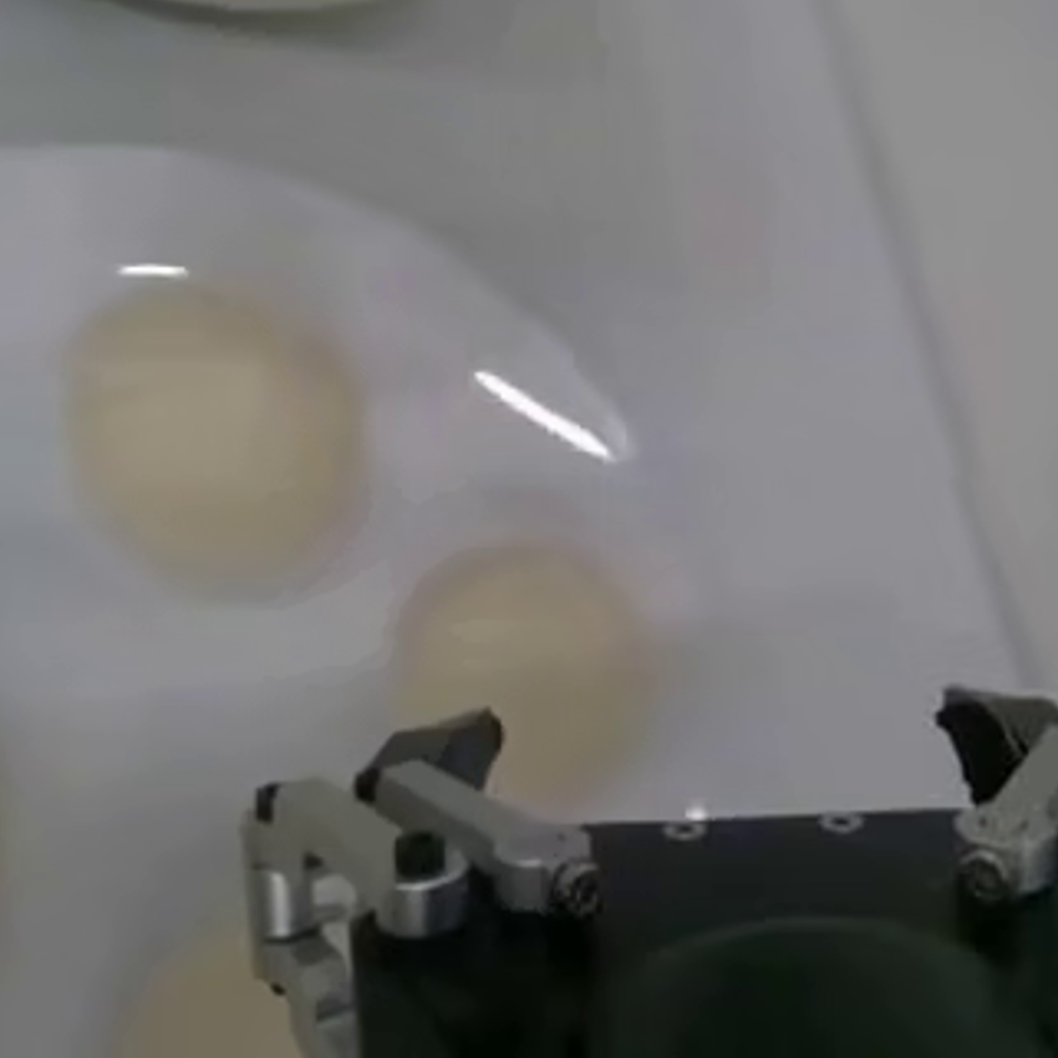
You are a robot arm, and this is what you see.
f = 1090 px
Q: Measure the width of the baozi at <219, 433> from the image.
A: Something like 9.0 centimeters.
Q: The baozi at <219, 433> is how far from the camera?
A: Approximately 32.1 centimeters.
